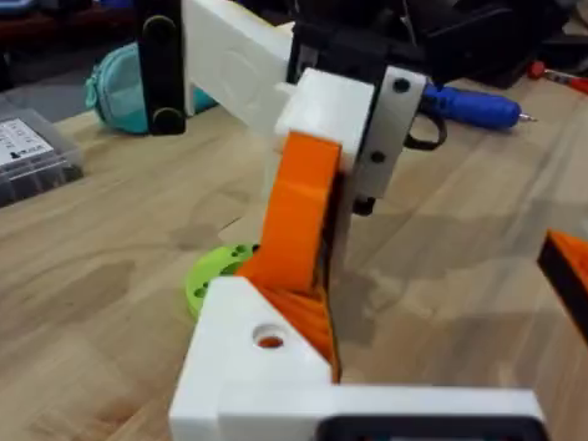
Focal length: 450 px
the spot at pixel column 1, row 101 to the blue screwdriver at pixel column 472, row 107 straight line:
134.5 cm.
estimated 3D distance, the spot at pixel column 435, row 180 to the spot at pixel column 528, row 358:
24.9 cm.
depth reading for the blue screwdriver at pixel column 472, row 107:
62.5 cm.
